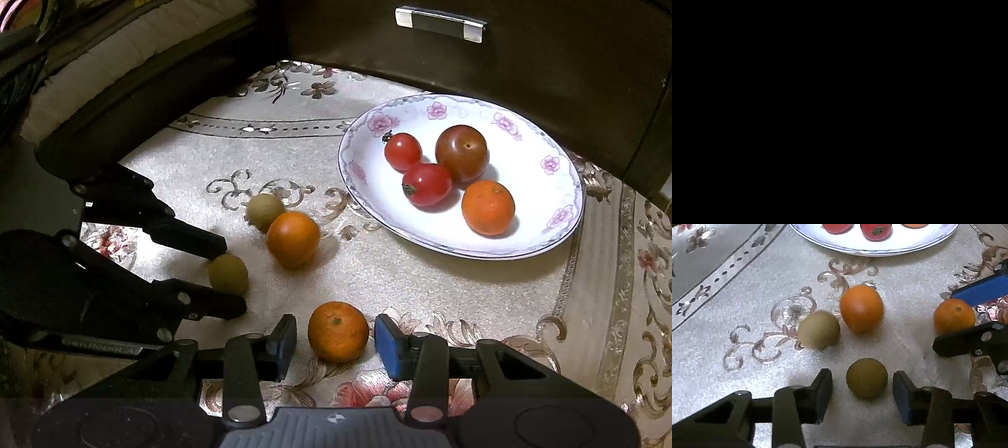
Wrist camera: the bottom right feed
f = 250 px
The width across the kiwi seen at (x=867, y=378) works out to 2.5 cm.
